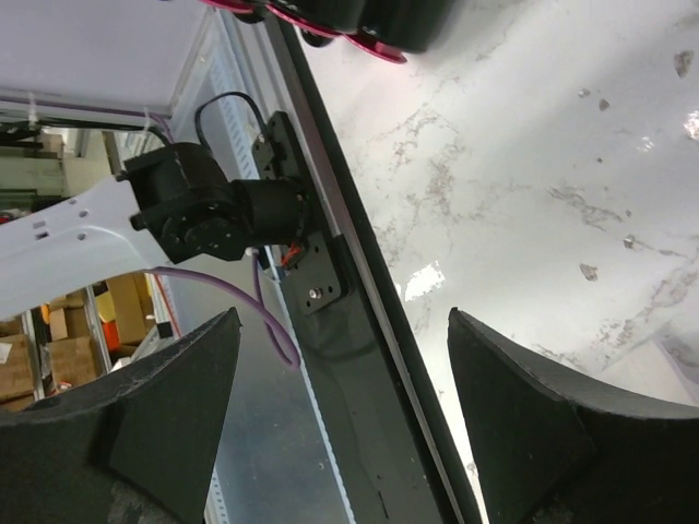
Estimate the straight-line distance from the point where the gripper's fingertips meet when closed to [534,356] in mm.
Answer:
67

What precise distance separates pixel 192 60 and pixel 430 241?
46.8cm

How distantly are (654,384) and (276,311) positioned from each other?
1.162 ft

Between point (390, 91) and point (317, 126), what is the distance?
0.103m

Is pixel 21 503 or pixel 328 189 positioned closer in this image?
pixel 21 503

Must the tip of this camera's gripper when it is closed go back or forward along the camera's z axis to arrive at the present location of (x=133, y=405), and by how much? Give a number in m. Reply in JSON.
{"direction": "back", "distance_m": 0.072}

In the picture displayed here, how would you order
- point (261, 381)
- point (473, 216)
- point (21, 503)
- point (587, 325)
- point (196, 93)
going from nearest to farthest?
point (21, 503) → point (587, 325) → point (473, 216) → point (261, 381) → point (196, 93)

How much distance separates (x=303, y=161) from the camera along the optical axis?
0.409 m

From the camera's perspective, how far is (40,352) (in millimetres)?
2806

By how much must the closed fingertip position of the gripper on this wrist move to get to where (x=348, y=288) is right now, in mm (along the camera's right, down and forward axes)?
(3, 2, 230)

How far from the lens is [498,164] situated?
0.262m

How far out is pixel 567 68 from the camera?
225 millimetres

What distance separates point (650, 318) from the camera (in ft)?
0.685

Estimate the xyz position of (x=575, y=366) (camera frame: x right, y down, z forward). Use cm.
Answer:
(12.9, 5.8, 23.9)

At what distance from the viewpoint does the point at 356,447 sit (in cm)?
39.3

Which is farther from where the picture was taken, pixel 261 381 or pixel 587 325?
pixel 261 381

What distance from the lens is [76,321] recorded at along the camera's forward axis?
2991mm

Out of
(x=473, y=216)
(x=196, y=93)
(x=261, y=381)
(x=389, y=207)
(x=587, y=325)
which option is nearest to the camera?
(x=587, y=325)

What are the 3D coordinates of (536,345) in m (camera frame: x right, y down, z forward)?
(0.114, 0.050, 0.255)

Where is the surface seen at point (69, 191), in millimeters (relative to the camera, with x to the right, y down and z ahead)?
(-3186, -819, 4844)

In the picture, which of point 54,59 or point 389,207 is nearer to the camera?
point 389,207

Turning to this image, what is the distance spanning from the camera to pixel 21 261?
282 mm

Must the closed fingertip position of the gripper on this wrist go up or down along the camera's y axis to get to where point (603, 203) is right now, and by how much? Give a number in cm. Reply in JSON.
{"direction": "up", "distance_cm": 5.2}

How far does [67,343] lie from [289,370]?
120.66 inches

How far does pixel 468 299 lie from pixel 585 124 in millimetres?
126

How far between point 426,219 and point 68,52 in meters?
0.517

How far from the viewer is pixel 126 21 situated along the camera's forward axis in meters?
0.516
